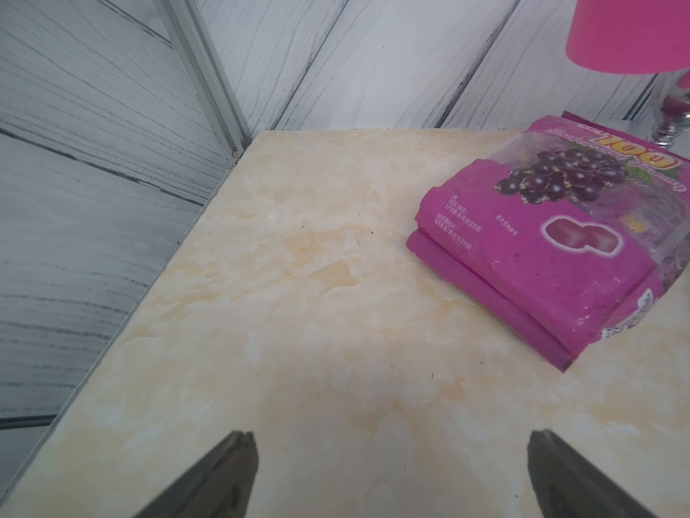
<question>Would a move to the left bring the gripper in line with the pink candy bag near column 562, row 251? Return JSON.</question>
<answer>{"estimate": false}</answer>
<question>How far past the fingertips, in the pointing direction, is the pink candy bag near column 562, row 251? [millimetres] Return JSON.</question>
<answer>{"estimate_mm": 80}</answer>
